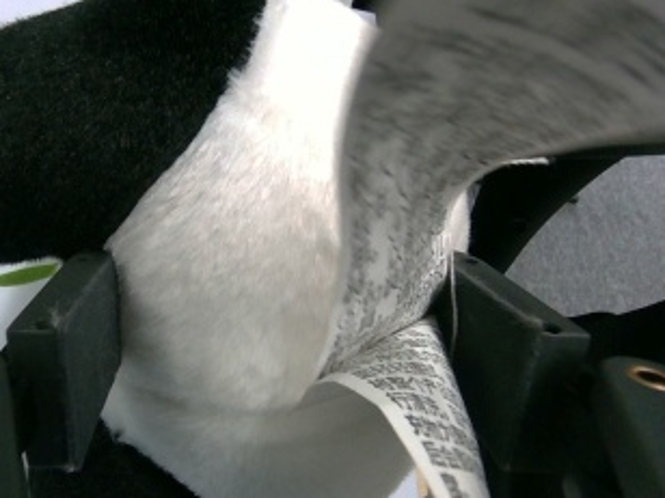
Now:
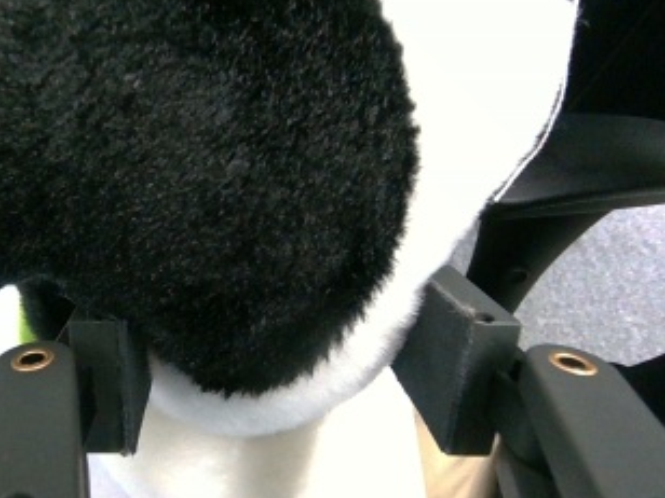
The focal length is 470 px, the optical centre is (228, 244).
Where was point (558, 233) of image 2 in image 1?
[562, 182]
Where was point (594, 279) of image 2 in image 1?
[586, 246]
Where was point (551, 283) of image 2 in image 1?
[543, 249]
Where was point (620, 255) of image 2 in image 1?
[613, 224]
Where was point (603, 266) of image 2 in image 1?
[595, 234]
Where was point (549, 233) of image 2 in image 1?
[554, 182]
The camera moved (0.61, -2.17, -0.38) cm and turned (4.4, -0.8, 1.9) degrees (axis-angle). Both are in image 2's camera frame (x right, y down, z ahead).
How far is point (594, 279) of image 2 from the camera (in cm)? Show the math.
Same point in image 1: (586, 246)
Lens distortion: small
Corrected for the turn = (586, 246) rotated by (-4.4, 0.8, -1.9) degrees = (598, 270)
Shift in y = 270 − 279 = -9 px, too small to triangulate
Estimated depth ≈ 117.6 cm
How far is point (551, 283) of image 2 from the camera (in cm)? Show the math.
Same point in image 1: (543, 249)
Lens distortion: small
Corrected for the turn = (543, 249) rotated by (-4.4, 0.8, -1.9) degrees = (554, 275)
Shift in y = 275 − 283 = -8 px, too small to triangulate
Estimated depth ≈ 115.6 cm
